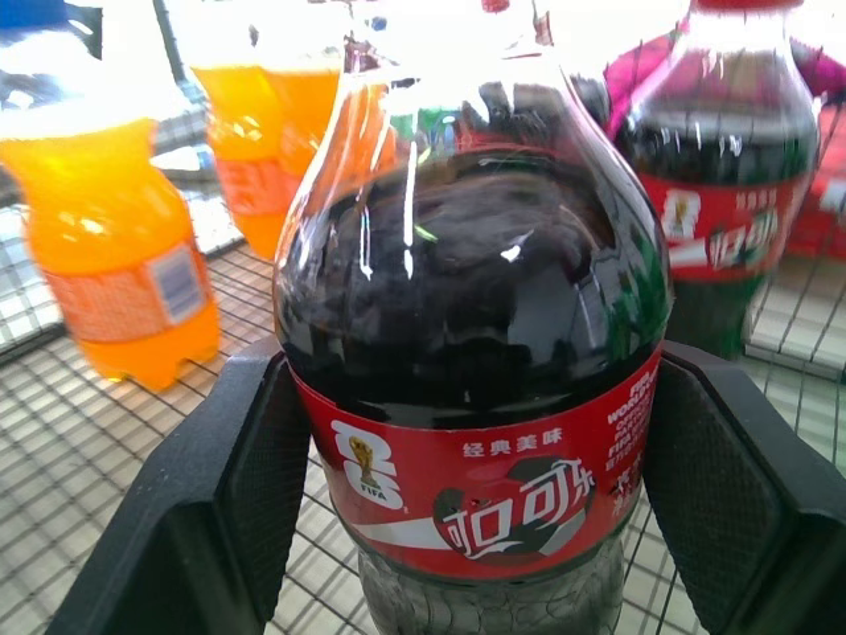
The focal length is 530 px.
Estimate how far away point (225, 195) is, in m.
0.321
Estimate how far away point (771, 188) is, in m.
0.156
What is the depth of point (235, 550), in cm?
6.1
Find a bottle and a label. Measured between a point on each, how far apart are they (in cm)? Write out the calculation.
Bottle: pixel (444, 472), depth ≈ 6.3 cm
Label: pixel (506, 502), depth ≈ 6.6 cm
Difference across the image ≈ 0.9 cm
Depth difference = 6.6 - 6.3 = 0.3 cm
Distance = sqrt(difference across the image^2 + depth difference^2) = sqrt(0.9^2 + 0.3^2) = 0.9 cm
